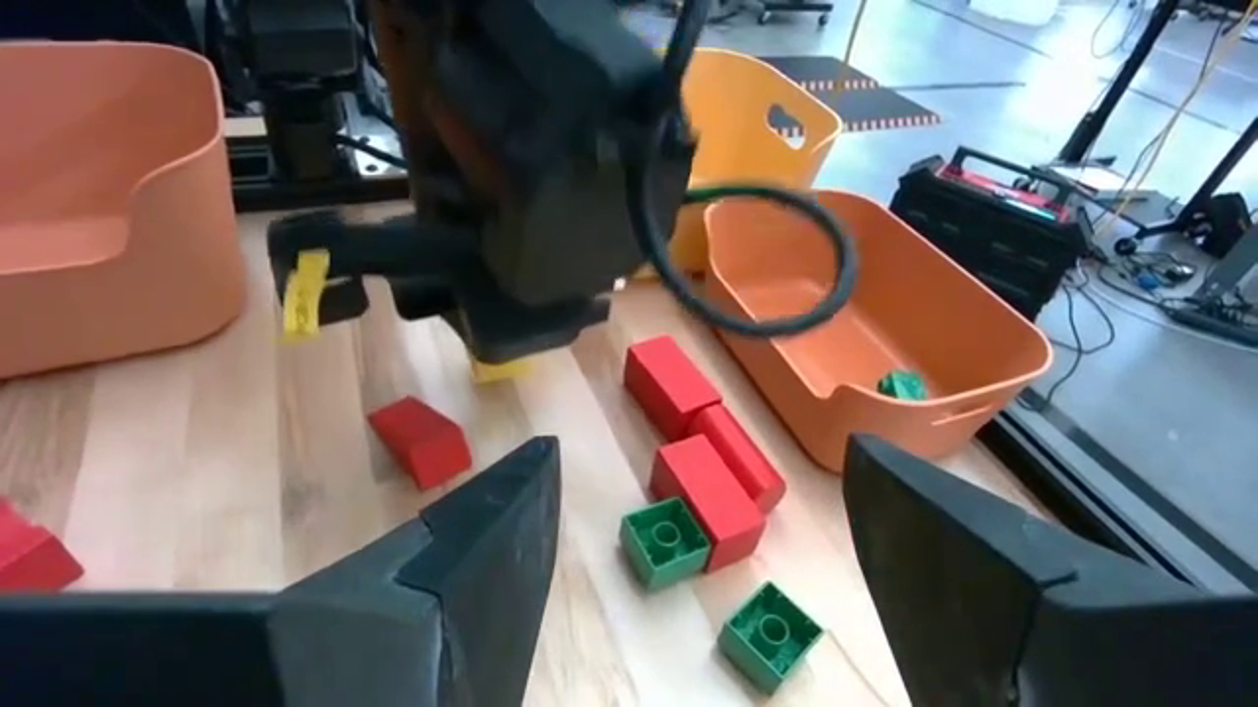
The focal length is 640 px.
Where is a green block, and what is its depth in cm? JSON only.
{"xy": [771, 631], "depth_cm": 28.2}
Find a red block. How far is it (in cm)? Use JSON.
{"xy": [692, 474], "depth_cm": 32.2}
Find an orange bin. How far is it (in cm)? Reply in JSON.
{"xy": [85, 213], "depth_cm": 45.1}
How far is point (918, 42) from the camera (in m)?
4.357
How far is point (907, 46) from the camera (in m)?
4.246
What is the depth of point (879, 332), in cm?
46.8
